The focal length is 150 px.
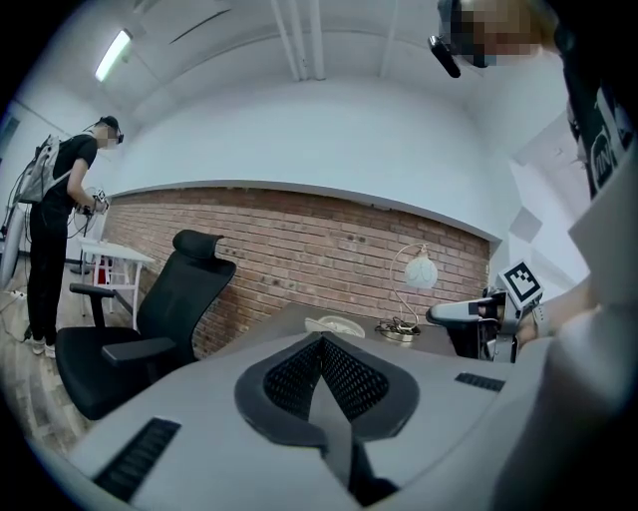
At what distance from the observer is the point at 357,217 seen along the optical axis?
922 millimetres

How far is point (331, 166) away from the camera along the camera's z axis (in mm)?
837

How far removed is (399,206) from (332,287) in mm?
635

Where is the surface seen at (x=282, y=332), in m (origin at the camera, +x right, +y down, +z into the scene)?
(-0.115, 0.241, 0.430)

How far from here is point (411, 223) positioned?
892 millimetres

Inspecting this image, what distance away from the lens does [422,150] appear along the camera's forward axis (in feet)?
2.65

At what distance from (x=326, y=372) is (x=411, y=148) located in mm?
1270

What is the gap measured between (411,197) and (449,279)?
611 mm

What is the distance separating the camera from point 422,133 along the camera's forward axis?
2.708 ft

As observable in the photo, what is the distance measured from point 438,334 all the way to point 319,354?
871 millimetres

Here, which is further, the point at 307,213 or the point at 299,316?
the point at 307,213

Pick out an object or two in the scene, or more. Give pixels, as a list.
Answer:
- case (334, 326)
- person (56, 235)

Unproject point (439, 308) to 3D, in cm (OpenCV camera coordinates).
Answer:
(19.4, 8.7, 19.9)

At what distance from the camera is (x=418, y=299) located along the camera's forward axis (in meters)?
0.82

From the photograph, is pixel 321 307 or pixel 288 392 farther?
pixel 321 307

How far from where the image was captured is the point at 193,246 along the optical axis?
0.69 metres

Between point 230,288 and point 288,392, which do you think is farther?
point 230,288

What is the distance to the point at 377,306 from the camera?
839 millimetres
